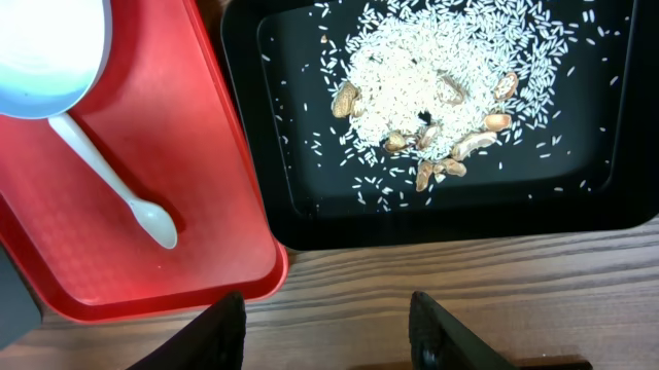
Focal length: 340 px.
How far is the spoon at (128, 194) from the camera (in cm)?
29.2
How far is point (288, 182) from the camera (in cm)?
28.1
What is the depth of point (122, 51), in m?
0.265
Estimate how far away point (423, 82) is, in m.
0.235
